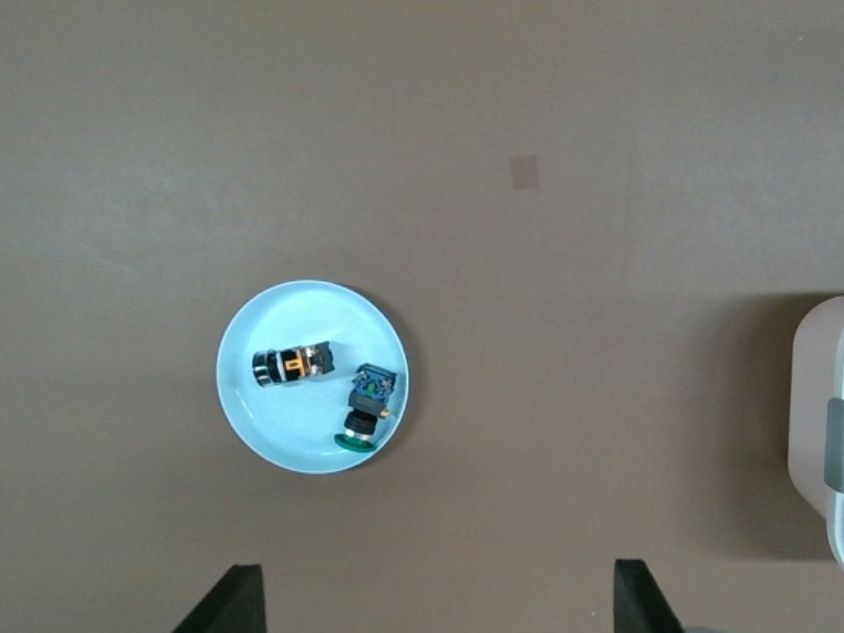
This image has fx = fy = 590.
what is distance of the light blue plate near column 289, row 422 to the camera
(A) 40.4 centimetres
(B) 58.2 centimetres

(B) 58.2 centimetres

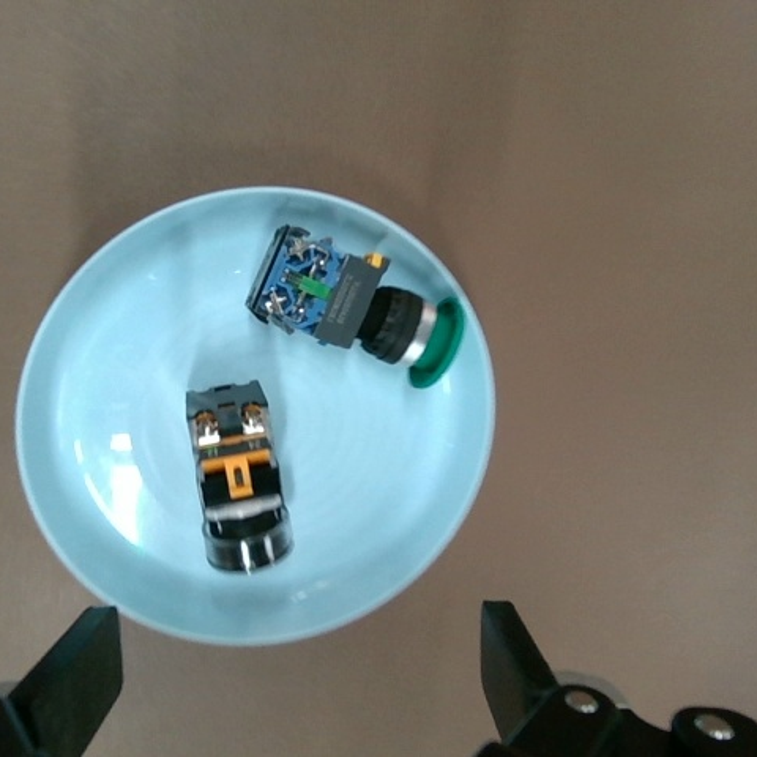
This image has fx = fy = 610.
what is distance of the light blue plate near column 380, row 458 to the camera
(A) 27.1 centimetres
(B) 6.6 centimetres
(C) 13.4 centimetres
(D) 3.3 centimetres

(A) 27.1 centimetres

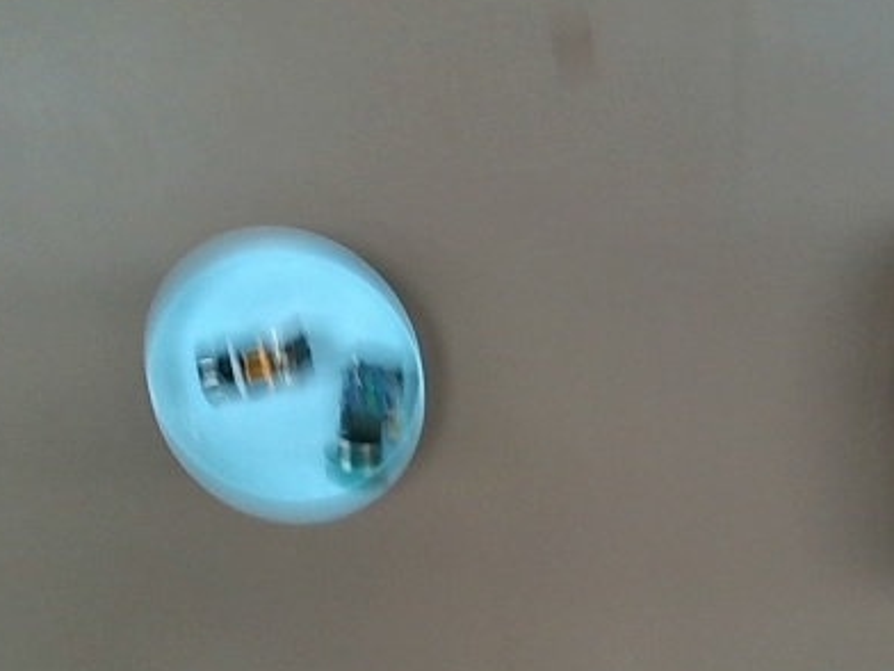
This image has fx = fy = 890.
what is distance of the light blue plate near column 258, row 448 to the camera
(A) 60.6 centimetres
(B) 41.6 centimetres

(A) 60.6 centimetres

